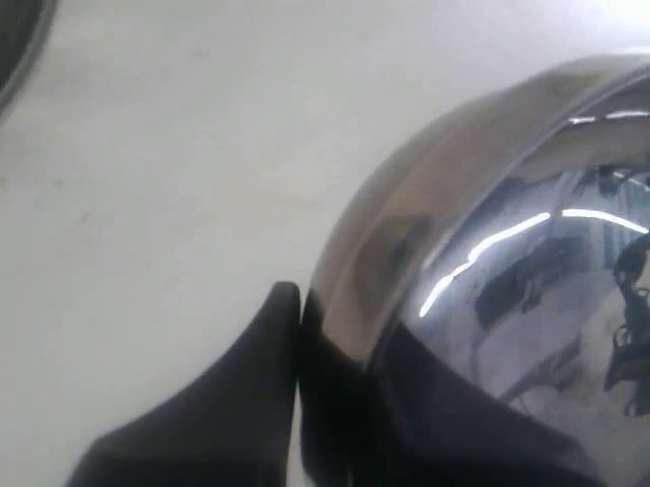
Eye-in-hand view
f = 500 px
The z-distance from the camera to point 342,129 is 233 mm.
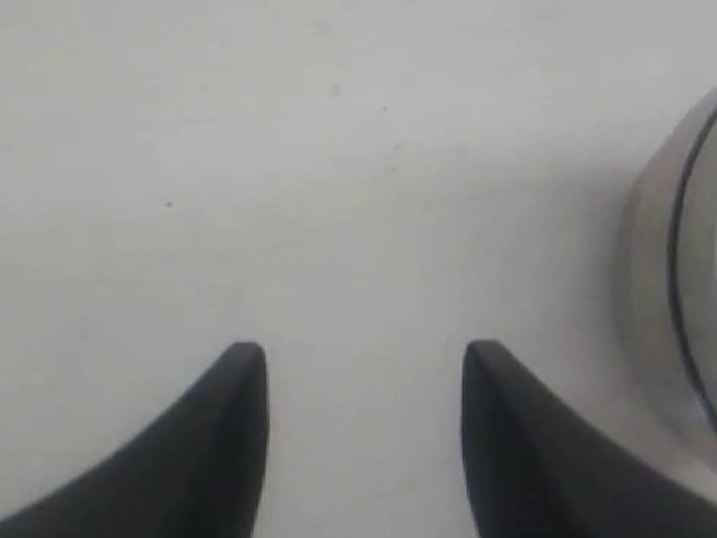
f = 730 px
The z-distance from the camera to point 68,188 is 231 mm.
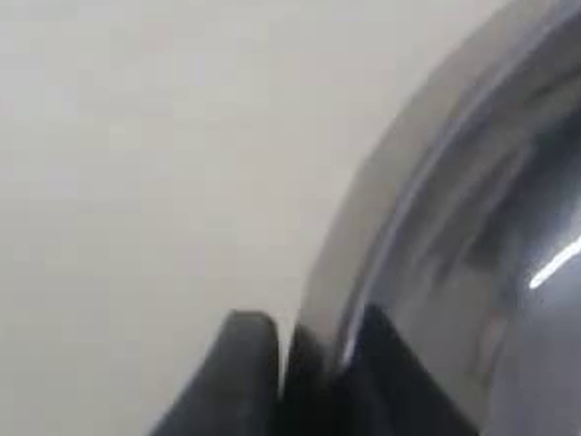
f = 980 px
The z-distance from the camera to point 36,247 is 218 mm.
